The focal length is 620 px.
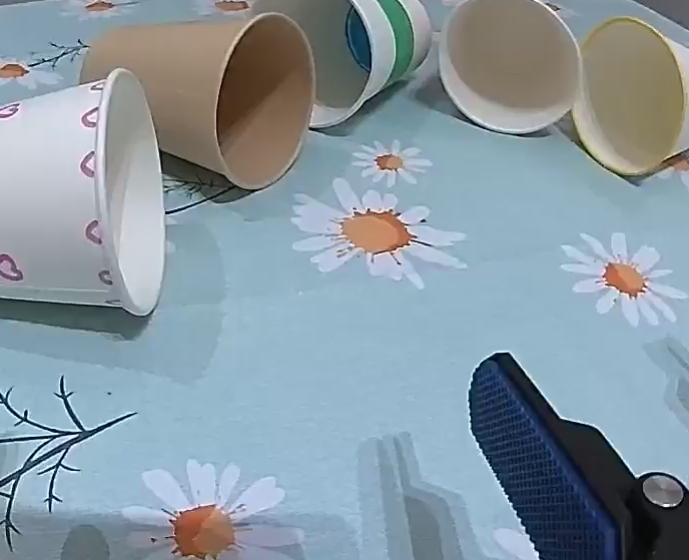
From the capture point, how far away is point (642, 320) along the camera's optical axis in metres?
0.213

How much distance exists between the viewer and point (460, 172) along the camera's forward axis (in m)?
0.275

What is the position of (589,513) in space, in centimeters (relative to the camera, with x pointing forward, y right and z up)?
(7.5, 3.4, -3.2)

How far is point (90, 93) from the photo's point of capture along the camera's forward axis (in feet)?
0.485

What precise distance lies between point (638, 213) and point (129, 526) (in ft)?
0.805

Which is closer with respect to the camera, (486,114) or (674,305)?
(674,305)

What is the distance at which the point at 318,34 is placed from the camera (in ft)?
0.915

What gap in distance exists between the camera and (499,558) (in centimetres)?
14.2

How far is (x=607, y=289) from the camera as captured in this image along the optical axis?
22.5 centimetres

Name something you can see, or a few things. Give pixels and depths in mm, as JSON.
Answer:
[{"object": "brown cup", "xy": [209, 93], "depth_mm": 202}, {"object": "green-banded cup", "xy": [349, 44], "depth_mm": 276}, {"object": "daisy tablecloth", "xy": [241, 335], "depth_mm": 188}, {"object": "plain white cup", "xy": [509, 60], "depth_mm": 303}, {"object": "yellow-rimmed cup", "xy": [649, 103], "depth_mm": 273}]

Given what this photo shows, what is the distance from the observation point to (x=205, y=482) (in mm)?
148

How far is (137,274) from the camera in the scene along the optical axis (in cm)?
19.4

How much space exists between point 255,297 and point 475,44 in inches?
7.42

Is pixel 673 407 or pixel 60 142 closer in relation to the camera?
pixel 60 142

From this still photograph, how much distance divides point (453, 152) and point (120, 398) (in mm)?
193

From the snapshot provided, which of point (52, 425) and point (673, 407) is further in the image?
point (673, 407)

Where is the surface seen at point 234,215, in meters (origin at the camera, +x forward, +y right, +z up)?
(0.232, -0.042, 0.024)

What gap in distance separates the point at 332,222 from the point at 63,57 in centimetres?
22.4
